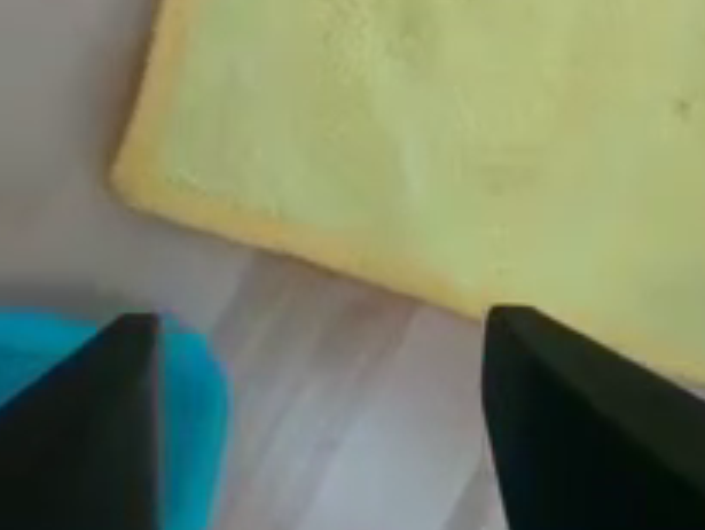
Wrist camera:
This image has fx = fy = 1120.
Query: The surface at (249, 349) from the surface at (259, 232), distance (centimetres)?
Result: 2.3 cm
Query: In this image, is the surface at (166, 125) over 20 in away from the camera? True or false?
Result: false
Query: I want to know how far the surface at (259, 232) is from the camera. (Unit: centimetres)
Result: 21.0 cm
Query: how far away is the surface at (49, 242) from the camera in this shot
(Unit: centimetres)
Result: 18.1 cm
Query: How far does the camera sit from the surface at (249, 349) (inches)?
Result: 8.5 in
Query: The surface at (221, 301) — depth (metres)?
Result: 0.208 m
